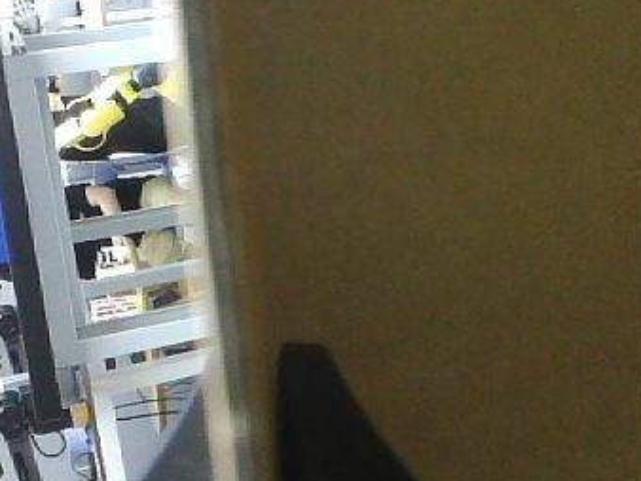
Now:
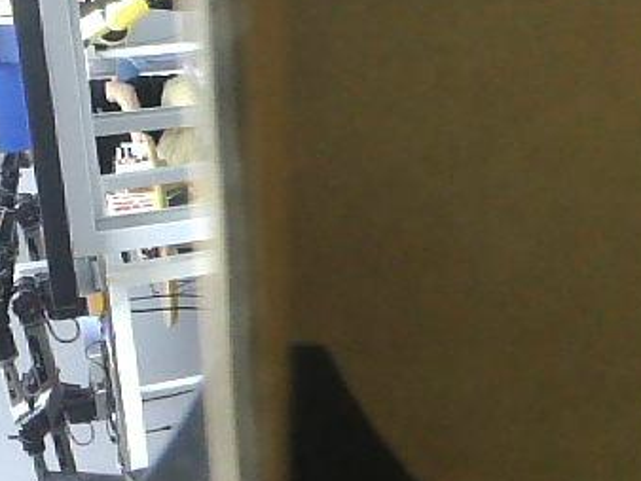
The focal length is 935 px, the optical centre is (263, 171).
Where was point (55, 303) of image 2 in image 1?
[39, 417]
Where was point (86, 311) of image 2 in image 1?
[71, 423]
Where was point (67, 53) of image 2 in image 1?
[41, 163]
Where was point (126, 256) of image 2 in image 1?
[109, 363]
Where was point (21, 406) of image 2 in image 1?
out of view
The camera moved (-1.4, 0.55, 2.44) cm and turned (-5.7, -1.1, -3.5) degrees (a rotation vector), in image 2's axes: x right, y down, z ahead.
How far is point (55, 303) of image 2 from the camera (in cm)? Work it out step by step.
Match in image 1: (39, 417)
Lens distortion: small
Without the rotation = (39, 417) rotated by (5.7, 1.1, 3.5) degrees = (51, 306)
Shift in x = 51 - 55 = -4 px, too small to triangulate
Depth by eye ≈ 183.3 cm
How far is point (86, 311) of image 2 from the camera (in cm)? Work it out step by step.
Match in image 1: (71, 423)
Lens distortion: small
Without the rotation = (71, 423) rotated by (5.7, 1.1, 3.5) degrees = (82, 314)
Shift in x = 82 - 86 = -4 px, too small to triangulate
Depth by eye ≈ 192.1 cm
